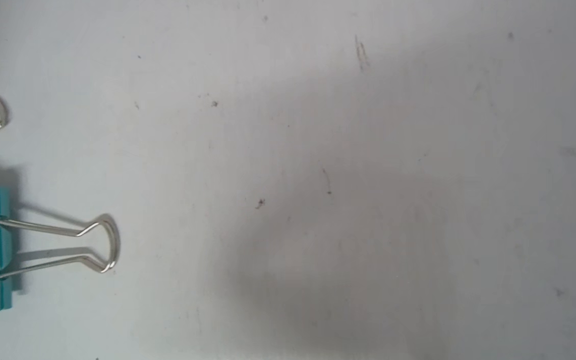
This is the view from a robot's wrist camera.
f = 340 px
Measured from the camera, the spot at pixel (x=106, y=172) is 13 cm away.
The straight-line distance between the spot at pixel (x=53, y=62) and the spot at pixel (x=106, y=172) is 5 cm.
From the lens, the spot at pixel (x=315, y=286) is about 11 cm away.
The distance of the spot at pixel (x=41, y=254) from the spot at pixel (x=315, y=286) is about 11 cm.
